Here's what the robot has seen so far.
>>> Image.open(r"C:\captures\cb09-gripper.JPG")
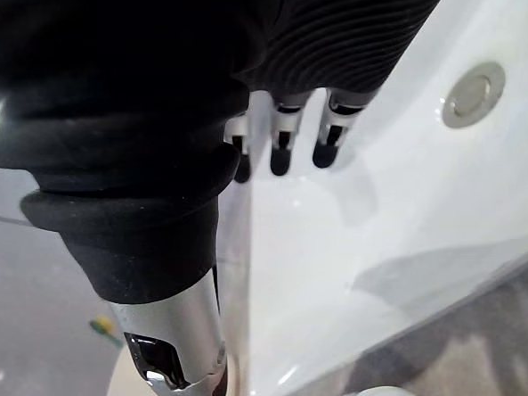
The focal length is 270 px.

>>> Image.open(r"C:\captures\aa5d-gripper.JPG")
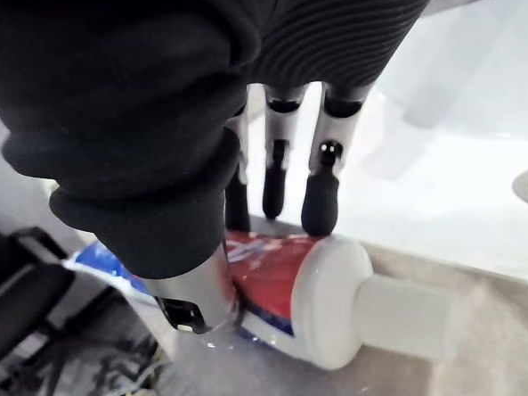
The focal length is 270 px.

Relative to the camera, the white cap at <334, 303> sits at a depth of 9.7 centimetres.
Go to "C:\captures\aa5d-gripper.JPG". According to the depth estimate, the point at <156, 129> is 4.5 centimetres from the camera.
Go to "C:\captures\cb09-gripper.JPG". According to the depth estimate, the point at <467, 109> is 23.9 centimetres from the camera.
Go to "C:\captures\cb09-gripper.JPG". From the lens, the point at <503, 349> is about 13.9 centimetres away.
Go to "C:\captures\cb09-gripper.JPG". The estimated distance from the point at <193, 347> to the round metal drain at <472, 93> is 28.5 centimetres.
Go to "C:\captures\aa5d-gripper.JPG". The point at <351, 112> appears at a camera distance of 11.1 centimetres.
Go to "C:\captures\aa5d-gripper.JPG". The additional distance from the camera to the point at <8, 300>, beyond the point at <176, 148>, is 82.5 centimetres.
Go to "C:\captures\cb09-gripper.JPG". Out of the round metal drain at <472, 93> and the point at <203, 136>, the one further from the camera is the round metal drain at <472, 93>.
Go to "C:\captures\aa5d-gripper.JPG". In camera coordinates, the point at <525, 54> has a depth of 24.1 centimetres.
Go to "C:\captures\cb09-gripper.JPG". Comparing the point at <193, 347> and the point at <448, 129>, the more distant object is the point at <448, 129>.
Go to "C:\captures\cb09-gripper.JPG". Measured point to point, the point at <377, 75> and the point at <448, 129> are 21.9 centimetres apart.
